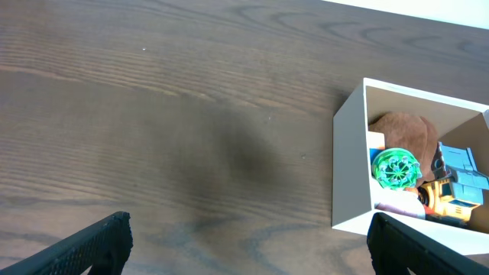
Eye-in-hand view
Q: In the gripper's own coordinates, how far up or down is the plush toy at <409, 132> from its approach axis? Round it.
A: down: 7 cm
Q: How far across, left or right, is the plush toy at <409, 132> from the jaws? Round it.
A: right: 22 cm
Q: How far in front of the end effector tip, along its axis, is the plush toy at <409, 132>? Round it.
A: ~23 cm
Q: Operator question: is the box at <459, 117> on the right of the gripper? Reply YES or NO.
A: YES
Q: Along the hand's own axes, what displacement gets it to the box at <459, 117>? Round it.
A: right: 31 cm; down: 6 cm; forward: 27 cm
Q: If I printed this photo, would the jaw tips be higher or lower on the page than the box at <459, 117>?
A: lower
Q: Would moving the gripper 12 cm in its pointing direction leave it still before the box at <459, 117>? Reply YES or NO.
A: YES
